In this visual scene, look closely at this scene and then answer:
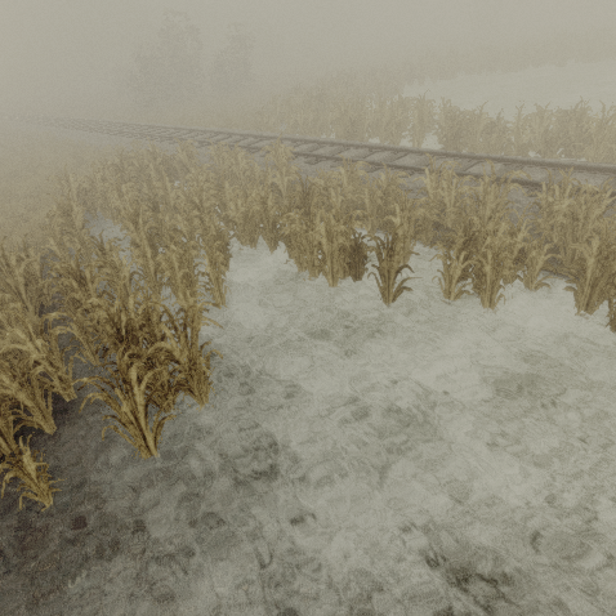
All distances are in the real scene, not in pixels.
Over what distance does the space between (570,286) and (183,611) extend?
750 centimetres

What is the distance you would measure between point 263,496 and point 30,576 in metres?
2.77

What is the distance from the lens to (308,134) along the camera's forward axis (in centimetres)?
1872

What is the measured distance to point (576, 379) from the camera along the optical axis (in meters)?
6.61

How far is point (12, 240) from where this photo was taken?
1190 centimetres

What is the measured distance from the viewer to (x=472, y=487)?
17.6 ft

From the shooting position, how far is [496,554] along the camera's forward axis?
476 cm

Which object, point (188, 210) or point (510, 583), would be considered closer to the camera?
point (510, 583)

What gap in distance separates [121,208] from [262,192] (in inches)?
166

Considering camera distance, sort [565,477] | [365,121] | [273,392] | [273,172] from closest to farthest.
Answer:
[565,477], [273,392], [273,172], [365,121]

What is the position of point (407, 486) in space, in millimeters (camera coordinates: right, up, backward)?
(1219, -2180, -5427)

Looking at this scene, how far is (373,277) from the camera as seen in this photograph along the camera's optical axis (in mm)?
9410

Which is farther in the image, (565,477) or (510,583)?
(565,477)

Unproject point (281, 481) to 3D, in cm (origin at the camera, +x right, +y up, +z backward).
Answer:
(-36, -222, -559)

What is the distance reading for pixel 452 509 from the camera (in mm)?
5164

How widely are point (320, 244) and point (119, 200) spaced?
6656 millimetres

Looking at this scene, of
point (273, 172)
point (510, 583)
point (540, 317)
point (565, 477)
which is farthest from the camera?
point (273, 172)

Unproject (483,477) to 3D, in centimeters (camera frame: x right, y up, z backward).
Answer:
(216, -206, -546)

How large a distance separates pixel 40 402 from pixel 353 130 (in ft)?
51.0

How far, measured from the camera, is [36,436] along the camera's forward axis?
21.2ft

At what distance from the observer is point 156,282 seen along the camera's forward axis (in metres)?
9.22

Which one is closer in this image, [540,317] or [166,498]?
[166,498]
